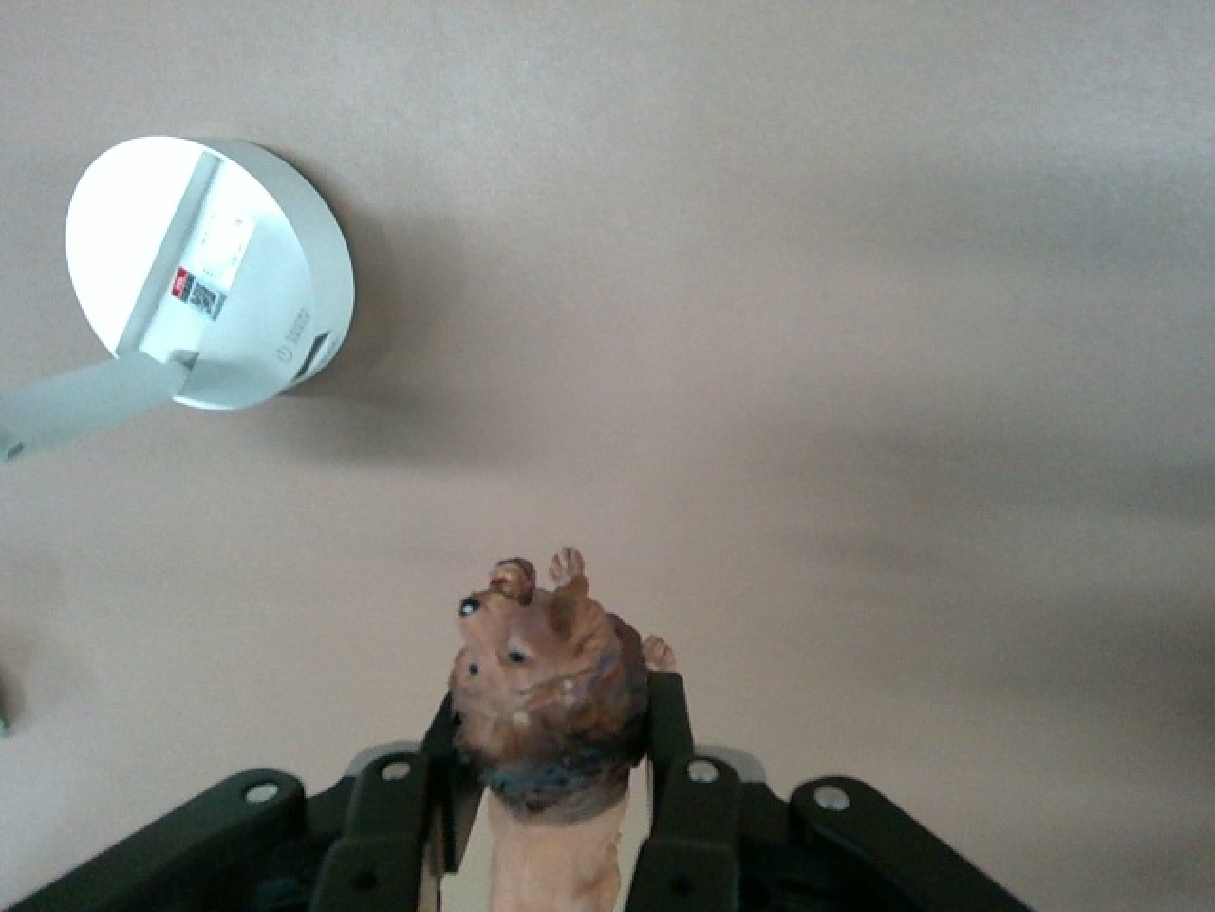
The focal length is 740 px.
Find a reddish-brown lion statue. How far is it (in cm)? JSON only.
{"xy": [547, 694], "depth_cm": 11.3}
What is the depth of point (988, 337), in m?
0.308
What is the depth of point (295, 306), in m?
0.314
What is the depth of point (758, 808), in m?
0.116
